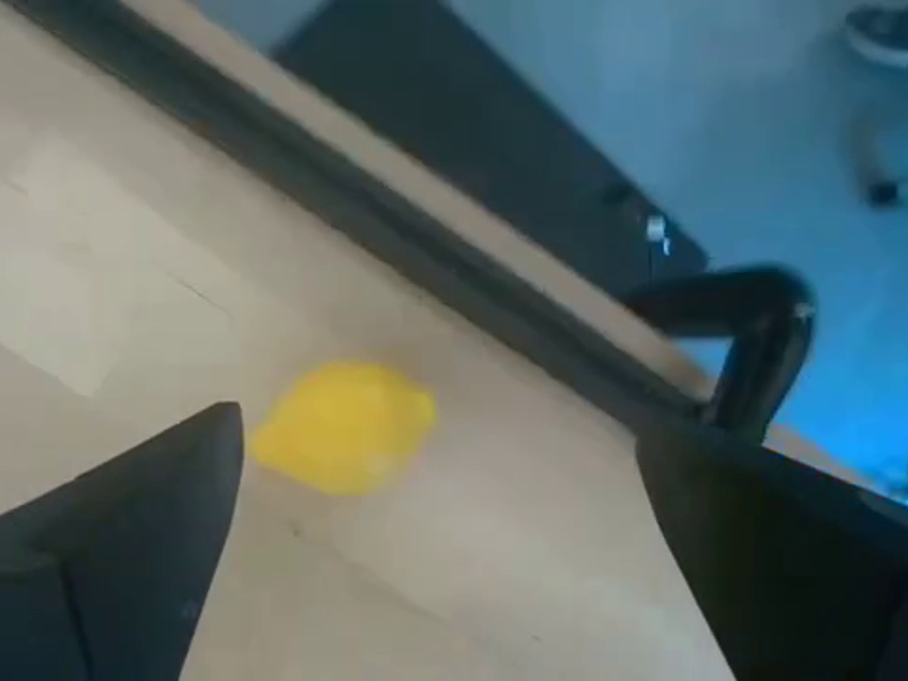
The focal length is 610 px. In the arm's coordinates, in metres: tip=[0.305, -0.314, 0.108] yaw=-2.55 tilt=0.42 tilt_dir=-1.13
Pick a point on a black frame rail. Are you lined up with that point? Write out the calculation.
Black frame rail: at (411, 246)
Where the gripper would land: (397, 407)
Error right in the picture: about 0.004 m
Error up in the picture: about 0.058 m
Picture right, in the arm's axes = (cos(yaw), sin(yaw)) = (cos(-2.55), sin(-2.55)) = (-0.830, -0.558)
Picture up, in the arm's axes = (-sin(yaw), cos(yaw)) = (0.558, -0.830)
Move = error right * picture right + error up * picture up = 0.004 * (-0.830, -0.558) + 0.058 * (0.558, -0.830) = (0.029, -0.050) m
Target = tip + move = (0.305, -0.314) + (0.029, -0.050) = (0.334, -0.364) m
Length of the move = sqrt(0.029^2 + (-0.050)^2) = 0.058 m
Lined up (within 0.02 m)? 0.058 >= 0.02, so no
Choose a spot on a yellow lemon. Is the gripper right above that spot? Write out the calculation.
Yellow lemon: at (345, 426)
Where the gripper would land: (397, 407)
Error right in the picture: about -0.019 m
Error up in the picture: about -0.007 m
Picture right, in the arm's axes = (cos(yaw), sin(yaw)) = (cos(-2.55), sin(-2.55)) = (-0.830, -0.558)
Picture up, in the arm's axes = (-sin(yaw), cos(yaw)) = (0.558, -0.830)
Move = error right * picture right + error up * picture up = -0.019 * (-0.830, -0.558) + (-0.007) * (0.558, -0.830) = (0.012, 0.016) m
Target = tip + move = (0.305, -0.314) + (0.012, 0.016) = (0.317, -0.298) m
Length of the move = sqrt(0.012^2 + 0.016^2) = 0.02000 m
Lined up (within 0.02 m)? 0.02000 >= 0.02, so no
